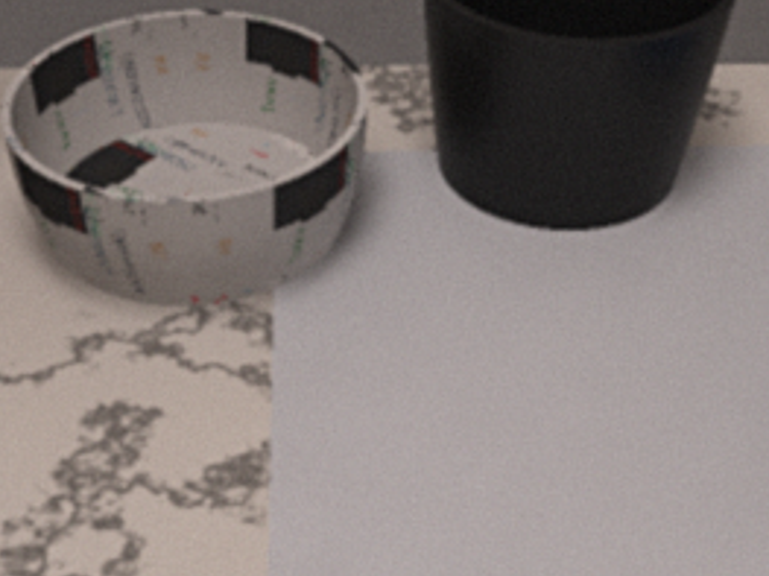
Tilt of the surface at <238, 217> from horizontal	88°
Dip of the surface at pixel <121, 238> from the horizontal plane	85°
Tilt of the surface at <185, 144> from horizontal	0°
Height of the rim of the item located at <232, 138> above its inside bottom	0.036 metres
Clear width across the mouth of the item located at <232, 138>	0.098 metres
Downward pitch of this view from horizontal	39°
